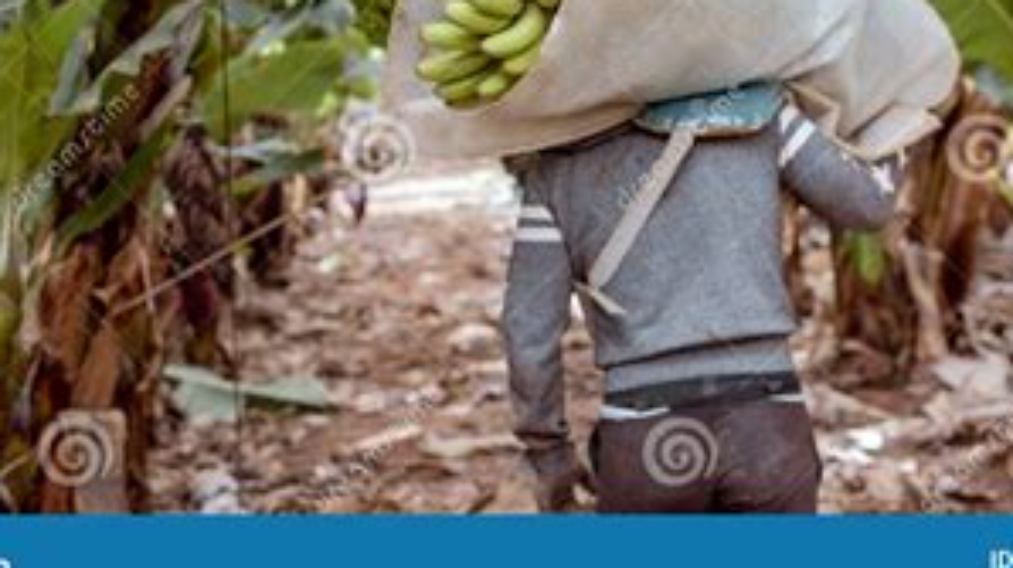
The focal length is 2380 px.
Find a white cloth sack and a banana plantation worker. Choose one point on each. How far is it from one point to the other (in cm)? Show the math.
White cloth sack: pixel (684, 5), depth ≈ 373.3 cm
Banana plantation worker: pixel (678, 304), depth ≈ 391.6 cm
Gap across the image ≈ 49.0 cm
Depth gap = 391.6 - 373.3 = 18.3 cm
Total distance = √(gap across the image² + depth gap²) = √(49.0² + 18.3²) = 52.3 cm
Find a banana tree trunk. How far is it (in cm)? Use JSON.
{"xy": [110, 273], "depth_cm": 481.9}
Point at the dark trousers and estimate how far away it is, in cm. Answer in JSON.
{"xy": [708, 460], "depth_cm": 393.5}
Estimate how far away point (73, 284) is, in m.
4.771
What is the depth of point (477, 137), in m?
3.848
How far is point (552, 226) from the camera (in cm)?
399.8
